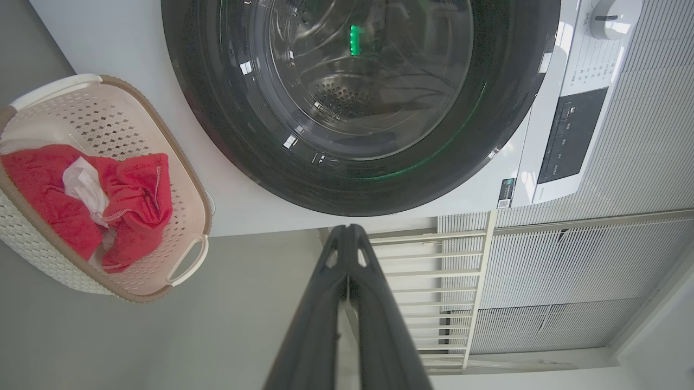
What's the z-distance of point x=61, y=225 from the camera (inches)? I'd estimate 11.4 in.
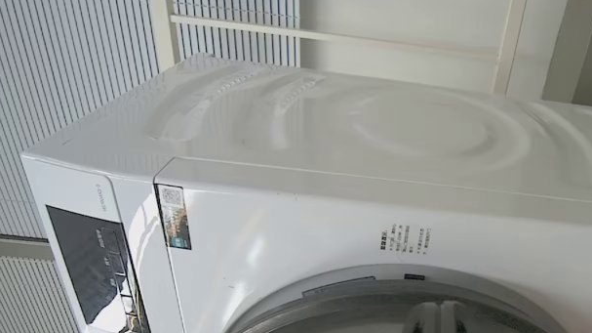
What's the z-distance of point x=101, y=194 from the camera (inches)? I'd estimate 19.6 in.
